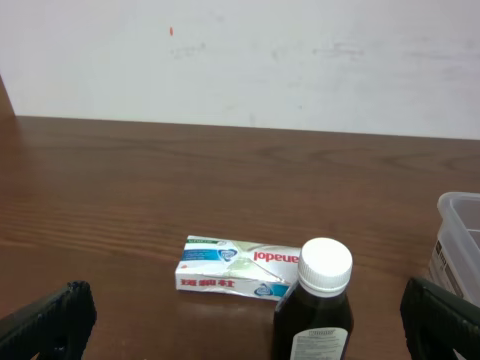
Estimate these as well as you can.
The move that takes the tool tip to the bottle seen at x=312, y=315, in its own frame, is 4.3 cm right, 8.4 cm down and 6.7 cm forward.
